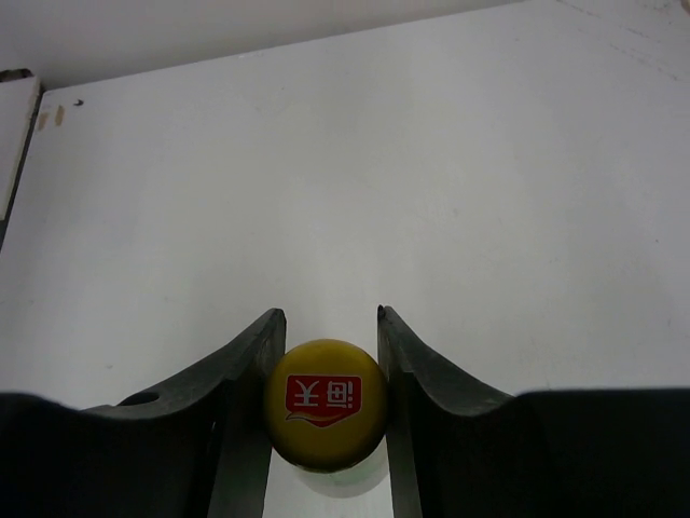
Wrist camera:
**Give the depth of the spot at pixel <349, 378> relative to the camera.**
Estimated at 0.108 metres.

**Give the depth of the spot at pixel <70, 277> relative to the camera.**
Estimated at 0.354 metres.

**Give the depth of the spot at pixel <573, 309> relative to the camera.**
Estimated at 0.299 metres.

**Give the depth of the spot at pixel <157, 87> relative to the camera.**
Estimated at 0.449 metres.

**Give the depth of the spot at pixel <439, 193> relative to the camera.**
Estimated at 0.353 metres.

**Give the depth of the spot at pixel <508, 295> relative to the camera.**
Estimated at 0.309 metres.

